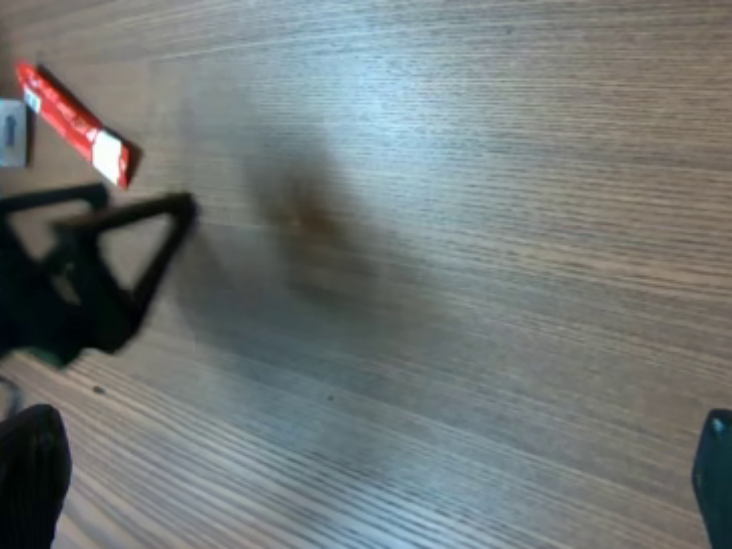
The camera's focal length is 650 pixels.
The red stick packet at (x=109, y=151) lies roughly 41 cm from the fingertips.
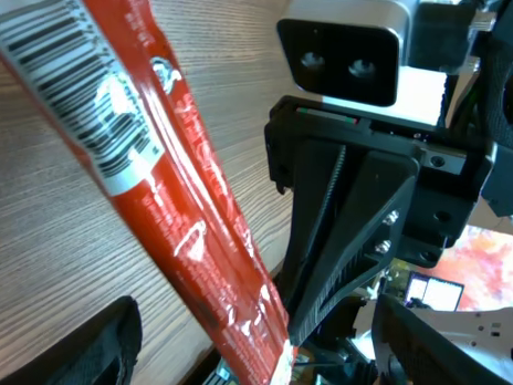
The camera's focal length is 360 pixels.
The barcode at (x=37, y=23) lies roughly 8 cm from the fingertips.
